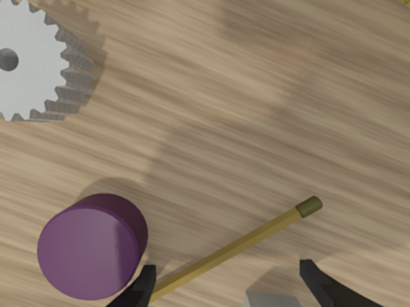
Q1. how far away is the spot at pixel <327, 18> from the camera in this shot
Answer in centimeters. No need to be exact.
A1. approx. 11 cm

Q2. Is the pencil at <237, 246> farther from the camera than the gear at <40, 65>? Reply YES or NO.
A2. YES

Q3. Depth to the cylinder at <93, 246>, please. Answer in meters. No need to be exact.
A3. approx. 0.10 m

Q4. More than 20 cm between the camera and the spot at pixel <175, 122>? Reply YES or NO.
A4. NO

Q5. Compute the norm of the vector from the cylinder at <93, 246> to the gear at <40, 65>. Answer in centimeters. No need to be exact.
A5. approx. 7 cm

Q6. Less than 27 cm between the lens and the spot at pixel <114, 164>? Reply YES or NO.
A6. YES

